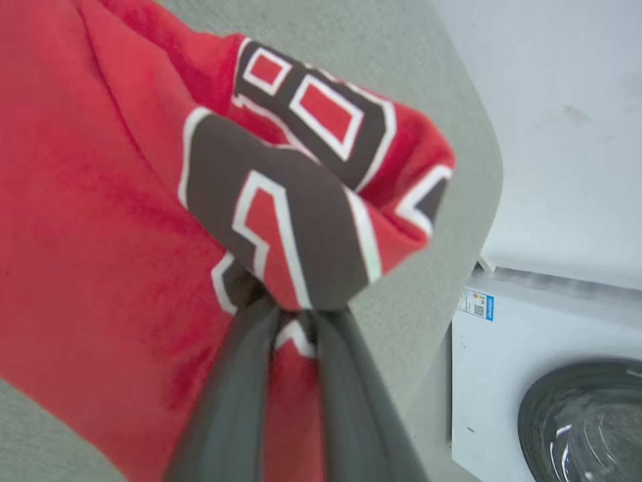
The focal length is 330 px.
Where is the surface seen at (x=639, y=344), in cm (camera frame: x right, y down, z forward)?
(56.2, 18.3, 60.8)

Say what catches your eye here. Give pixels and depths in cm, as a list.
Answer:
- garment (29, 201): 12.0 cm
- white washing machine (564, 387): 79.9 cm

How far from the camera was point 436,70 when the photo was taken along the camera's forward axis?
0.297m

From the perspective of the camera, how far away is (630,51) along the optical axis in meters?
0.411

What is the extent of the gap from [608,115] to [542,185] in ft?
0.641

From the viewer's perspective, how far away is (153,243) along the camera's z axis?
0.135 metres

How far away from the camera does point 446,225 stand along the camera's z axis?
0.327 meters

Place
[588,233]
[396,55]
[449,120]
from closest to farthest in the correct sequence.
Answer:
1. [396,55]
2. [449,120]
3. [588,233]

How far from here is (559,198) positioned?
26.81 inches

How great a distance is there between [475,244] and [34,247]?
0.381 metres

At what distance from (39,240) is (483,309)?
3.310 feet

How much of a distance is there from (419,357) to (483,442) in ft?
2.851

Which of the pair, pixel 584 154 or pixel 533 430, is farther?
pixel 533 430

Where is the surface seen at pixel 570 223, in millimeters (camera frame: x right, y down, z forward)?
(523, -36, 730)

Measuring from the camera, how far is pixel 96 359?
13.0cm

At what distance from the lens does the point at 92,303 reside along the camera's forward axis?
13.2 cm

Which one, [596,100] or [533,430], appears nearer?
[596,100]

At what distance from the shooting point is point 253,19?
181 mm
